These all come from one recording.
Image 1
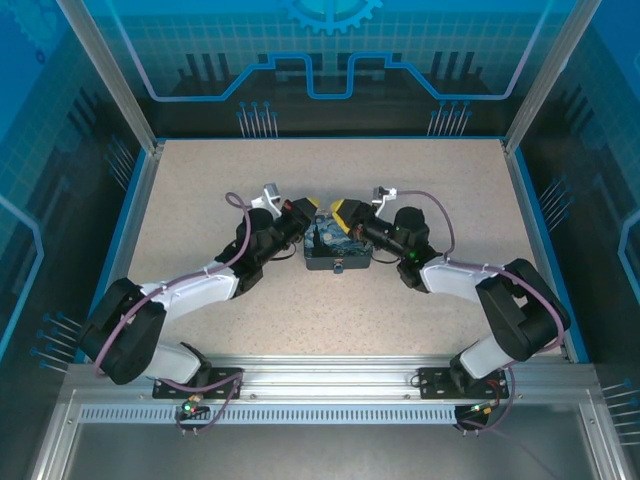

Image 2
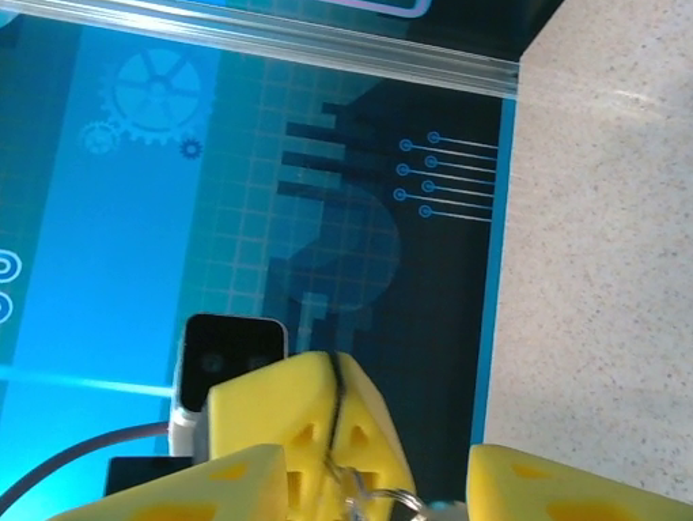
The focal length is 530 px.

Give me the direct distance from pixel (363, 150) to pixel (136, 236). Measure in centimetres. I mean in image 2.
33.0cm
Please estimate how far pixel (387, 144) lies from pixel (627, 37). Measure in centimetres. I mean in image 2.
36.9cm
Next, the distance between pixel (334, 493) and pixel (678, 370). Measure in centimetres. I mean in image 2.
28.4cm
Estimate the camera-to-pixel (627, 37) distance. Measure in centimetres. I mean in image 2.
44.0cm
